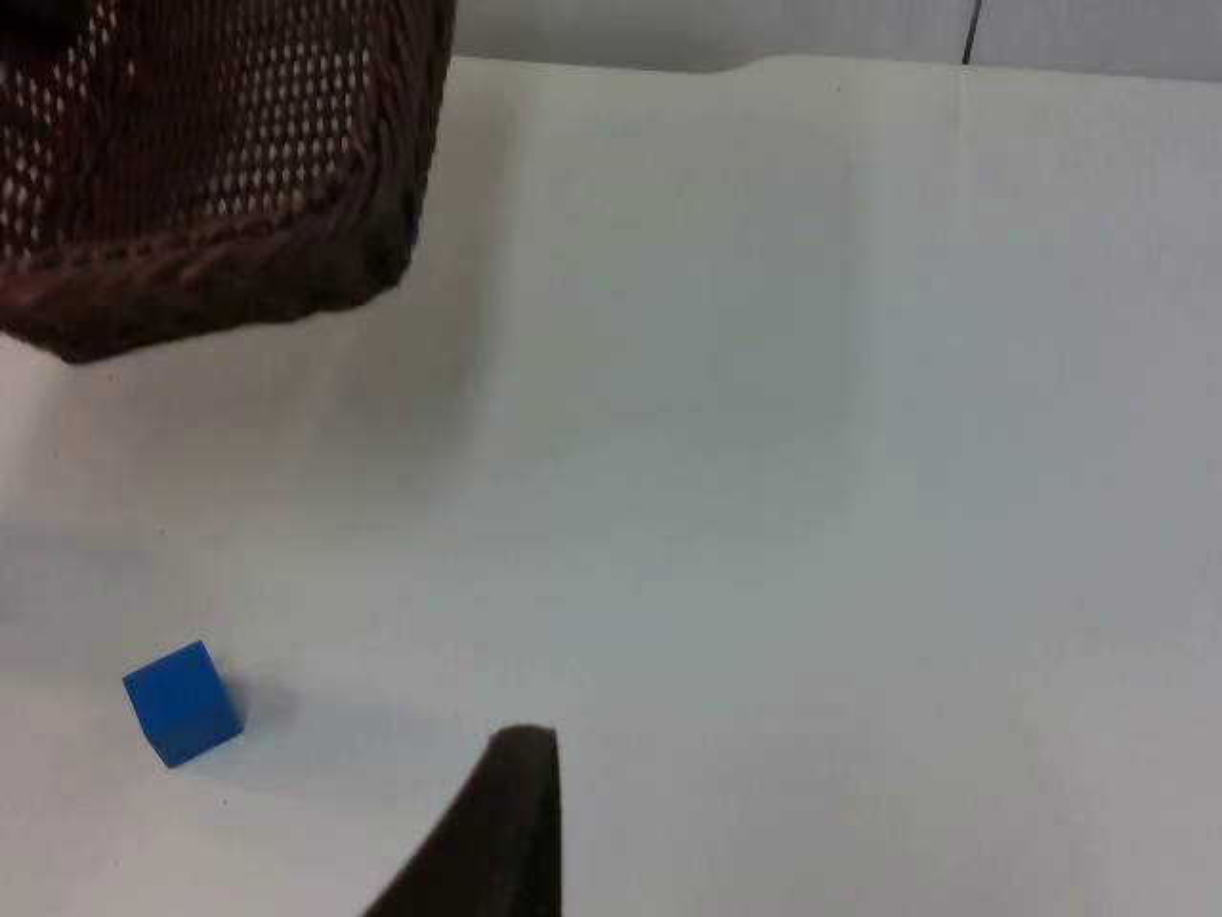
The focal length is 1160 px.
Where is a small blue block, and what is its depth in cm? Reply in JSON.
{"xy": [182, 705], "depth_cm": 40.5}
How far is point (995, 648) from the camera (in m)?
0.447
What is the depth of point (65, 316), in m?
0.373
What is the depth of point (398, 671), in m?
0.447
